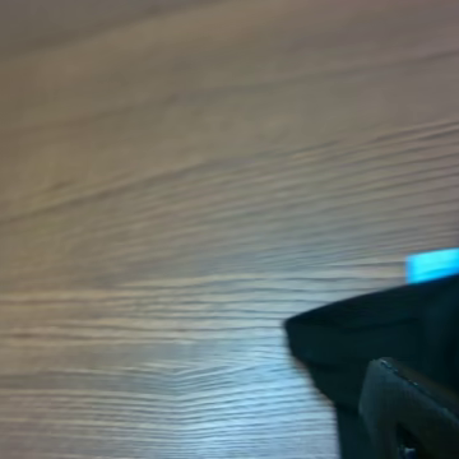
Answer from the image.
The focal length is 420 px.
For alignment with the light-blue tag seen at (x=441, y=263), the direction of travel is right.
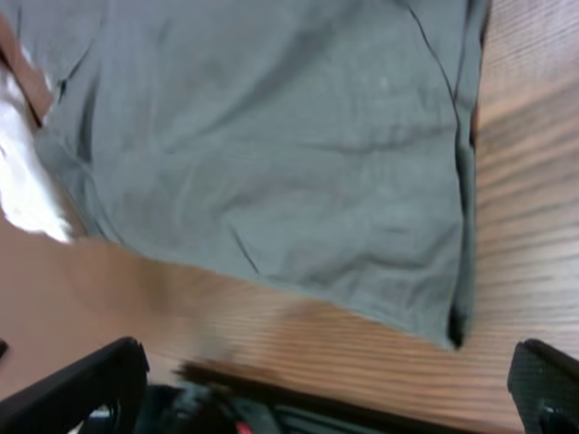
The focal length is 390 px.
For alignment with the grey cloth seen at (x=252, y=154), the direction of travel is left.
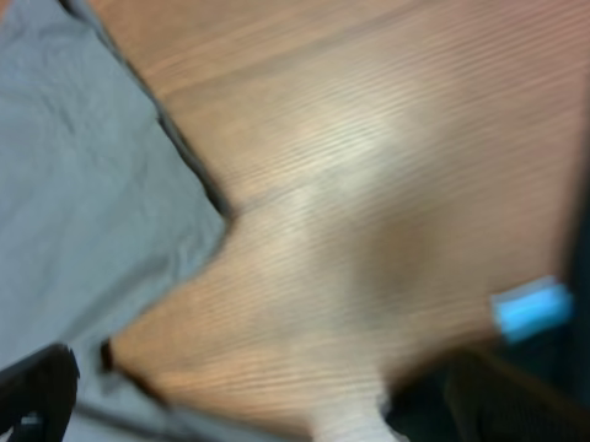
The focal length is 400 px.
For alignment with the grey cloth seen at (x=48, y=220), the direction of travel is left.
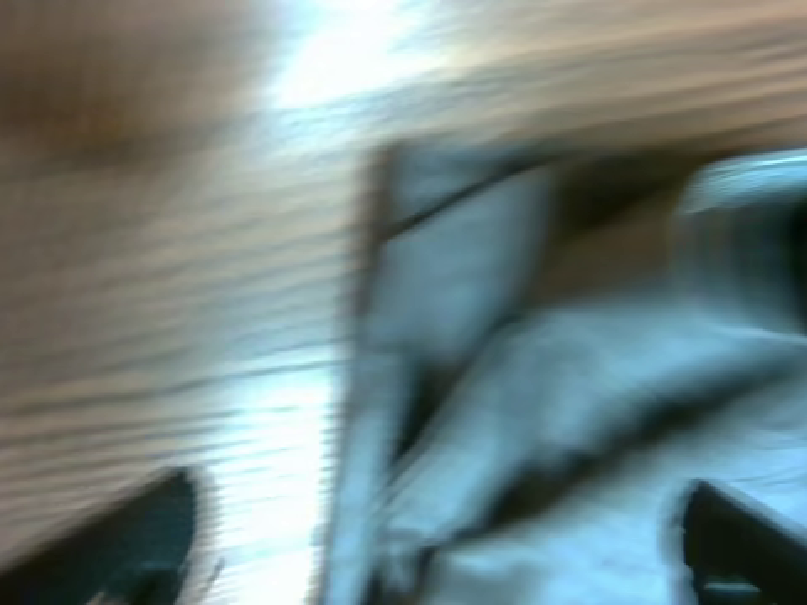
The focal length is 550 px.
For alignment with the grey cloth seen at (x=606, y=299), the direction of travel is right.
